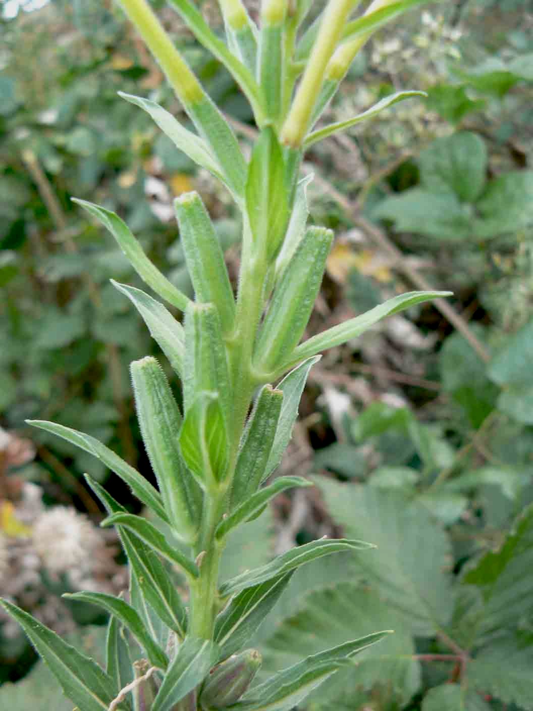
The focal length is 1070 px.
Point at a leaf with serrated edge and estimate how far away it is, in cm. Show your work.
Position in the image: (360, 324)
Edges: (280, 368), (450, 291)
Size in the image = sqrt((450 - 280)^2 + (368 - 291)^2) = 187 px
Real size: about 3.1 cm
Depth = focal length * real size / size in the image = 1070 * 3.1 / 187 = 17.7 cm
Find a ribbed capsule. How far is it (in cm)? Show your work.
Position in the image: (166, 446)
Edges: (142, 358), (191, 542)
Size in the image = sqrt((191 - 142)^2 + (542 - 358)^2) = 190 px
Real size: about 3.2 cm
Depth = focal length * real size / size in the image = 1070 * 3.2 / 190 = 18.0 cm
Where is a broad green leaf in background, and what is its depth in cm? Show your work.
Position in the image: (335, 628)
Edges: (278, 624), (419, 665)
Size in the image = sqrt((419 - 278)^2 + (665 - 624)^2) = 147 px
Real size: about 3.9 cm
Depth = focal length * real size / size in the image = 1070 * 3.9 / 147 = 28.4 cm
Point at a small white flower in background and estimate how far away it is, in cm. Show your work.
Position in the image: (64, 540)
Edges: (36, 520), (92, 557)
Size in the image = sqrt((92 - 36)^2 + (557 - 520)^2) = 67 px
Real size: about 2.2 cm
Depth = focal length * real size / size in the image = 1070 * 2.2 / 67 = 35.1 cm
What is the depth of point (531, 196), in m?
0.359
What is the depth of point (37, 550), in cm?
34.9
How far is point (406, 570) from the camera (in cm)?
30.2
